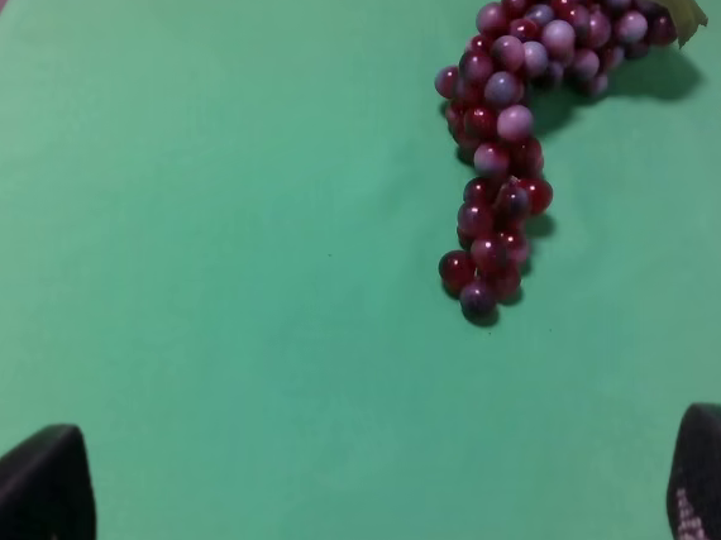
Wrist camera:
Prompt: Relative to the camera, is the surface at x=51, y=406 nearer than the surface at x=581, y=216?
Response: yep

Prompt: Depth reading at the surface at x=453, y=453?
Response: 358 mm

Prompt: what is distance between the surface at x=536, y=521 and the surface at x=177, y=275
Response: 214 mm

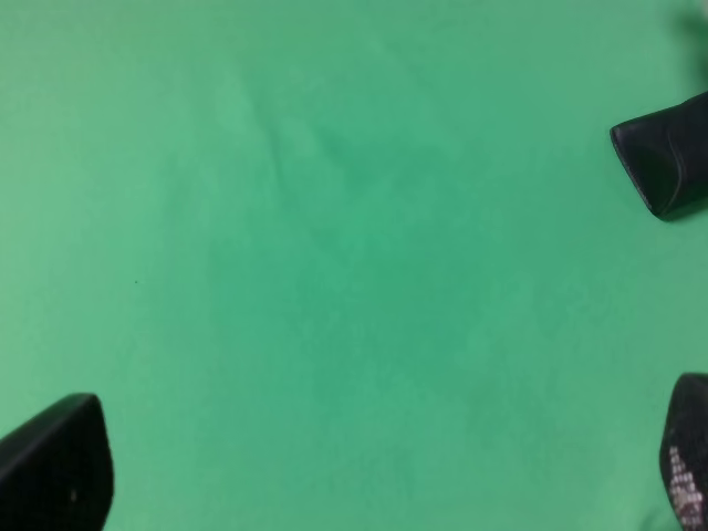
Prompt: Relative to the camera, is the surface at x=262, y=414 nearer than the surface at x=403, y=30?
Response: yep

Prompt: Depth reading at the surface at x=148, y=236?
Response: 421 mm

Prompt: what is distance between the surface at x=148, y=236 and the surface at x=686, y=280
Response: 327 mm

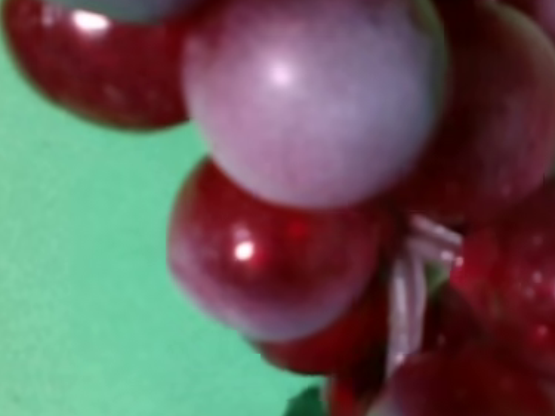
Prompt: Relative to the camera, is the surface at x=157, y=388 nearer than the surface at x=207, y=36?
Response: nope

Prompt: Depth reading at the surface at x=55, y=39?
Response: 86 mm

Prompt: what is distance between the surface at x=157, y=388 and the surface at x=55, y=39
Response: 51 mm

